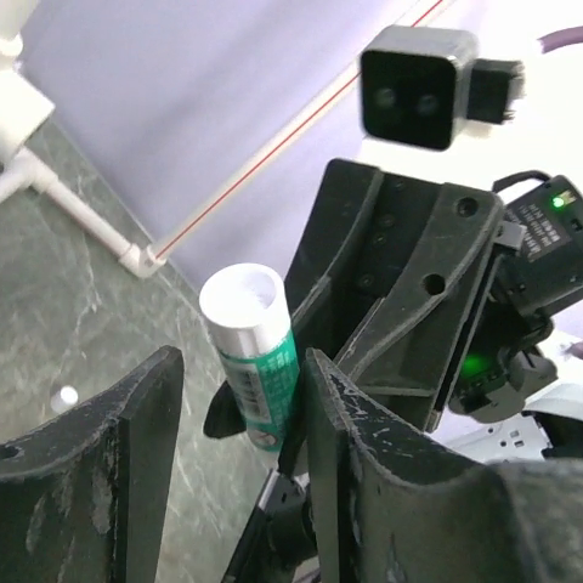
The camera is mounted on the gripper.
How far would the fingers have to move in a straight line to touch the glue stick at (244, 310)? Around 38 millimetres
